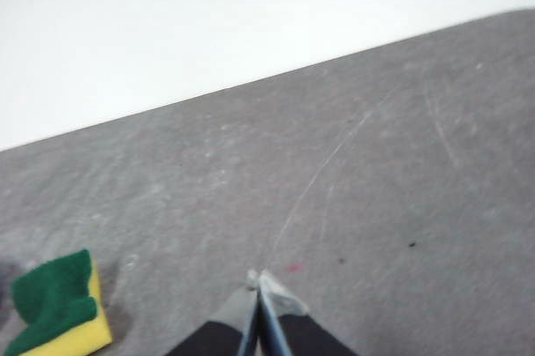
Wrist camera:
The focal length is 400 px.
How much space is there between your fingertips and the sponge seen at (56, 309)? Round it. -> 22 centimetres
